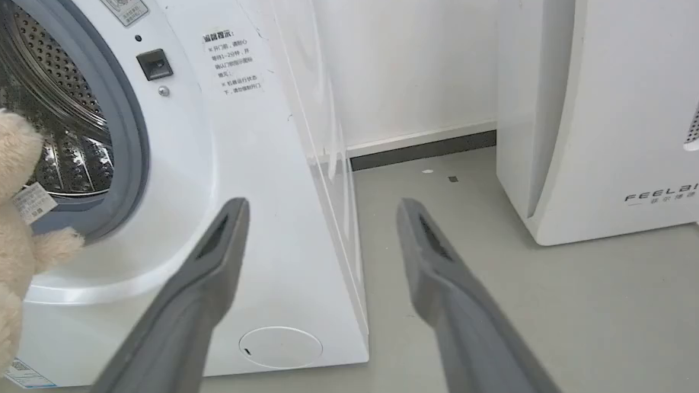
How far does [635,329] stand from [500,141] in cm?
34.9

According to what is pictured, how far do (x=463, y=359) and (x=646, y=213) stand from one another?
68.1 cm

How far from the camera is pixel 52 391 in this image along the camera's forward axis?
0.610 metres

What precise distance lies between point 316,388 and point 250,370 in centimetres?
10.0

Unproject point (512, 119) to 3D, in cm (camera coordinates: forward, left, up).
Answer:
(62.9, -26.4, 12.6)

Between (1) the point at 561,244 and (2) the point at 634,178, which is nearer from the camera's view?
(2) the point at 634,178

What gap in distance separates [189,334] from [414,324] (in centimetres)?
57.5

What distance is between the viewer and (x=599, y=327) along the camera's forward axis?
0.542 m

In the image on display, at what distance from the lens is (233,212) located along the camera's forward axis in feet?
0.324

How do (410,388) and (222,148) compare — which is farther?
(410,388)

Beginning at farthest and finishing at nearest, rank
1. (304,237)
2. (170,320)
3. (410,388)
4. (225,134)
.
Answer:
(410,388)
(304,237)
(225,134)
(170,320)

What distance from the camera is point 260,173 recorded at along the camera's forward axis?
12.92 inches

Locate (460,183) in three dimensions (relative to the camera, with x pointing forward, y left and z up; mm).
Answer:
(842, -240, 30)

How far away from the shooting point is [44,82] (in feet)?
2.029

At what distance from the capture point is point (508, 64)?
23.33 inches

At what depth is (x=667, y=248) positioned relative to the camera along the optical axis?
61.2cm

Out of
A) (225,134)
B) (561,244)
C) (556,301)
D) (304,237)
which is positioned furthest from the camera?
(561,244)

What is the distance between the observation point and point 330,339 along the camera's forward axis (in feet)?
1.630

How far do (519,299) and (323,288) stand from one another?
0.338 meters

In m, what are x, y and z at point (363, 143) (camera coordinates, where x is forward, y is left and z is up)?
(0.919, -0.033, 0.130)

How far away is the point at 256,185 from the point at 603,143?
17.91 inches

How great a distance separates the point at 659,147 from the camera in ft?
1.694
